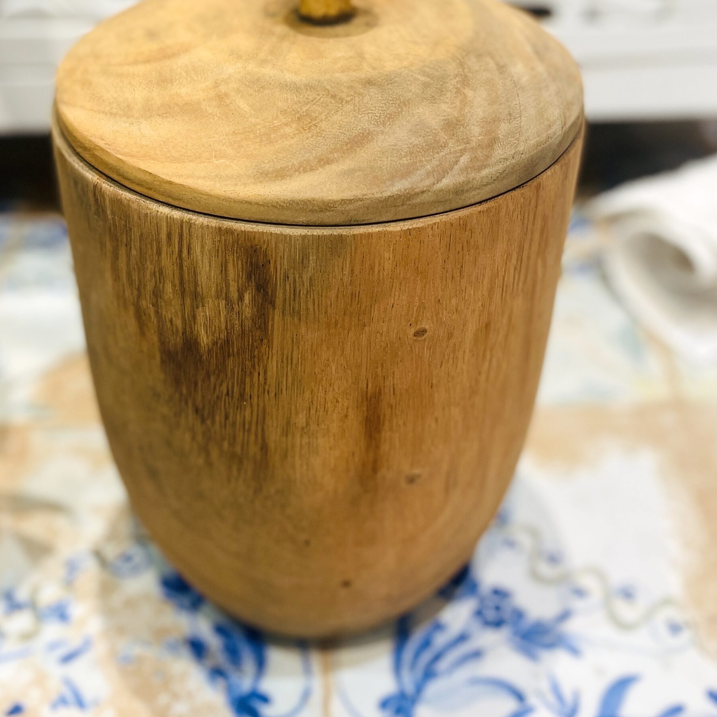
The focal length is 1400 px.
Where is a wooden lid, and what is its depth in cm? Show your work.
Pixel: (319, 87)
Endpoints: (60, 91), (577, 87)
Apparent size = √((577 - 60)² + (91 - 87)²) = 517 px
Physical size ≈ 17.7 cm
Distance = focal length × physical size / apparent size = 1400 × 17.7 / 517 = 47.9 cm
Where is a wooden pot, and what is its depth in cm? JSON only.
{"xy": [315, 287], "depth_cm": 45.0}
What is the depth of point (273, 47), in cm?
49.8
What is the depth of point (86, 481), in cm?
70.0
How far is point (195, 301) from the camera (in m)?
0.463
